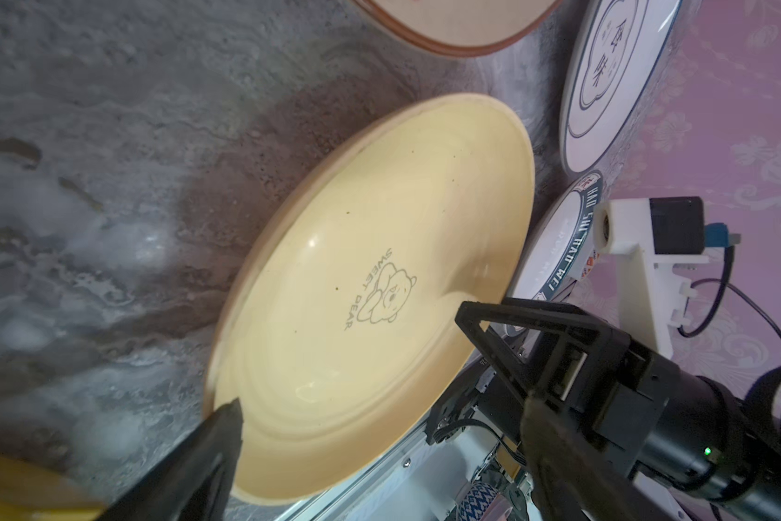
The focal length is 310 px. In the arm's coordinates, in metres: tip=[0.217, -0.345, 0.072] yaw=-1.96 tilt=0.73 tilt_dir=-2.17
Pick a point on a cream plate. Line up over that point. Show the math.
Cream plate: pixel (396, 235)
Spot straight below the gripper: (288, 308)
Error right in the image: about 0.059 m
Error up in the image: about 0.008 m
Image right, in the arm's axes = (cos(yaw), sin(yaw)) = (cos(-1.96), sin(-1.96)) = (-0.379, -0.925)
Image up, in the arm's axes = (-sin(yaw), cos(yaw)) = (0.925, -0.379)
Move = error right * image right + error up * image up = 0.059 * (-0.379, -0.925) + 0.008 * (0.925, -0.379) = (-0.015, -0.058) m
Target = tip + move = (0.217, -0.345) + (-0.015, -0.058) = (0.202, -0.403) m
Length of the move = sqrt((-0.015)^2 + (-0.058)^2) = 0.060 m
Lined up already (within 0.02 m)? 0.060 >= 0.02, so no
